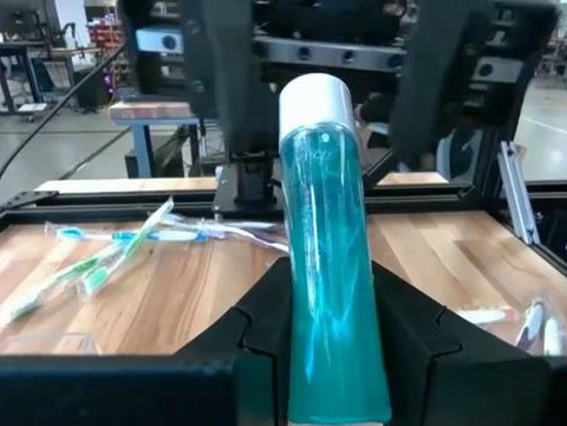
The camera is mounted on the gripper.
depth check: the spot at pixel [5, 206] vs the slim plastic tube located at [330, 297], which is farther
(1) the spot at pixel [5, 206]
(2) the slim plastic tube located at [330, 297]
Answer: (1)
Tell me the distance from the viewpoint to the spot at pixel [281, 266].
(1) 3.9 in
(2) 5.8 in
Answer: (1)
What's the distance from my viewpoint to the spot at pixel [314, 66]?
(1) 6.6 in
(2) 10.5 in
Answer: (1)
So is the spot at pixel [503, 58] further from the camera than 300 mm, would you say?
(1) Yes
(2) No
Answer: (2)
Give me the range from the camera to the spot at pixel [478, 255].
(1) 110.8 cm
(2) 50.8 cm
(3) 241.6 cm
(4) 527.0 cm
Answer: (2)
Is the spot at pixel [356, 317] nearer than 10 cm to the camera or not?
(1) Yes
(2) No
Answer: (1)
